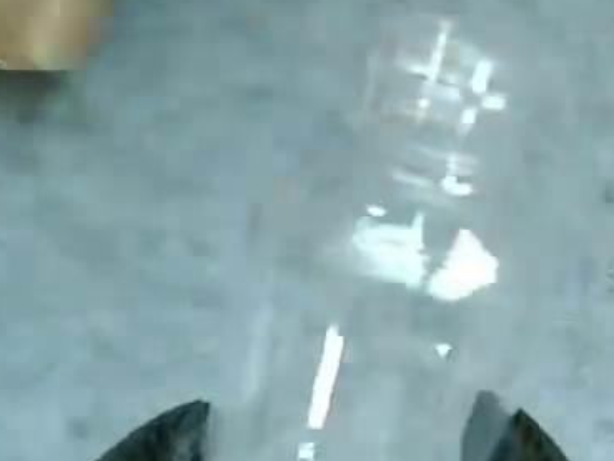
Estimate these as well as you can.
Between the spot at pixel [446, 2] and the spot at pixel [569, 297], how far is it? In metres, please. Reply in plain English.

The distance separating the spot at pixel [569, 297] and the spot at pixel [446, 2] is roughly 0.091 m.

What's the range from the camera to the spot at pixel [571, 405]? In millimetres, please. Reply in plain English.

The camera sees the spot at pixel [571, 405] at a depth of 226 mm.

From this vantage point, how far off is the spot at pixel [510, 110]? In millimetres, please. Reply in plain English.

Seen from the camera, the spot at pixel [510, 110] lies at a depth of 211 mm.

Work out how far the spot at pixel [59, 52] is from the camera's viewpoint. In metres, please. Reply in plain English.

The spot at pixel [59, 52] is at a depth of 0.176 m.

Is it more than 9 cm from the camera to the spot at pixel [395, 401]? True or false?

true

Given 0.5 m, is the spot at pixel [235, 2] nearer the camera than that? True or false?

true

